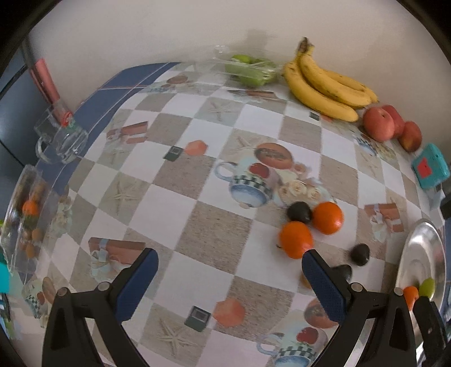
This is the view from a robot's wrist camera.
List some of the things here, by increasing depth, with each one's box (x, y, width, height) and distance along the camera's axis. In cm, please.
1. dark round fruit: [331, 264, 21, 19]; 13.5 cm
2. orange fruit: [279, 221, 34, 38]; 14.2 cm
3. dark round fruit: [350, 243, 20, 23]; 14.5 cm
4. orange fruit: [311, 202, 33, 33]; 15.0 cm
5. dark round fruit: [287, 202, 25, 22]; 16.4 cm
6. yellow banana: [298, 45, 73, 63]; 21.9 cm
7. yellow banana: [323, 69, 55, 34]; 22.2 cm
8. clear plastic container: [194, 46, 95, 42]; 24.2 cm
9. yellow banana: [284, 59, 74, 63]; 24.5 cm
10. green fruit: [252, 59, 25, 9]; 26.5 cm
11. green fruit: [238, 76, 28, 12]; 27.6 cm
12. green fruit: [231, 54, 22, 10]; 29.9 cm

